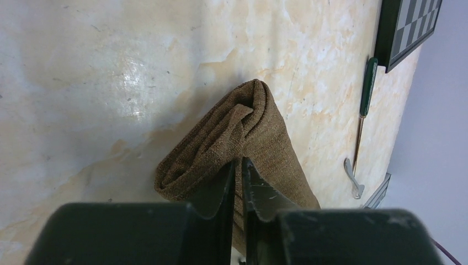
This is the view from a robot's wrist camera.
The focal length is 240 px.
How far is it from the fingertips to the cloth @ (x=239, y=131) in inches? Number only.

1.1

